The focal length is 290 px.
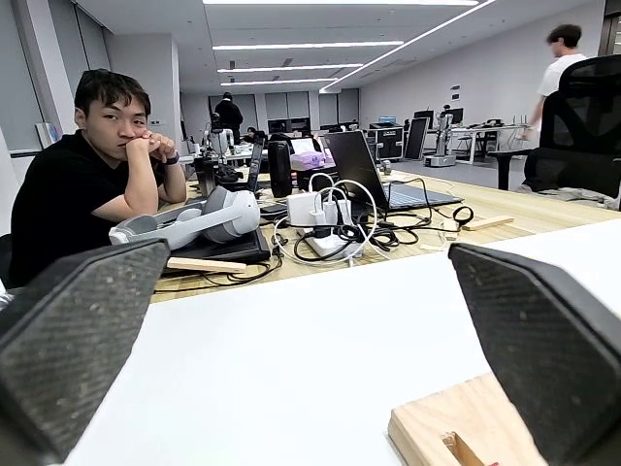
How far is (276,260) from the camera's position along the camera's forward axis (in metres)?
0.61

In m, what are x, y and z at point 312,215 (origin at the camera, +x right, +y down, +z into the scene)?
(0.009, -0.057, 0.643)

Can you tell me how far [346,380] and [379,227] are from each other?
530mm

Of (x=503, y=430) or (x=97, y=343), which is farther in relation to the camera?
(x=503, y=430)

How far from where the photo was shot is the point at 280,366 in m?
0.32

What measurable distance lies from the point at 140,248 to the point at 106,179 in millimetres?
1009

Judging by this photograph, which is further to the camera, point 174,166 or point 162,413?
point 174,166

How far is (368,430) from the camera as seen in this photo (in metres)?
0.25

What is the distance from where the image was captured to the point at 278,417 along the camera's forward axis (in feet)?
0.86

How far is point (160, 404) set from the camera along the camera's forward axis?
0.942 feet

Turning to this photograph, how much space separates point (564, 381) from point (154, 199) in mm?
1005

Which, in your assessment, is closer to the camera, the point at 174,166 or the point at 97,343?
the point at 97,343

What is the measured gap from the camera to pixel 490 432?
21.2 centimetres

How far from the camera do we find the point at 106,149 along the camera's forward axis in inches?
35.06

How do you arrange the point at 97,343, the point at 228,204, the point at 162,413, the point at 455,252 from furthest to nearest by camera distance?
the point at 228,204, the point at 162,413, the point at 455,252, the point at 97,343

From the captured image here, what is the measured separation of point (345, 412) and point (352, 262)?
1.072 ft

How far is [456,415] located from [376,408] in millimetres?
67

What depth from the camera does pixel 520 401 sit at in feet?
0.21

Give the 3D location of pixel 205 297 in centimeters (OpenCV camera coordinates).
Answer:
(-17.0, 9.3, 48.2)

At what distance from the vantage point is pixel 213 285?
0.52 meters

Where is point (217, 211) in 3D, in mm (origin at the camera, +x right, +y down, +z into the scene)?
(-183, -60, 590)

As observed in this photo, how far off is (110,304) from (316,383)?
0.27m

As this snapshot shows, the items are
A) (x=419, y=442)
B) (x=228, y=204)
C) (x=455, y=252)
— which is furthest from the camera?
(x=228, y=204)
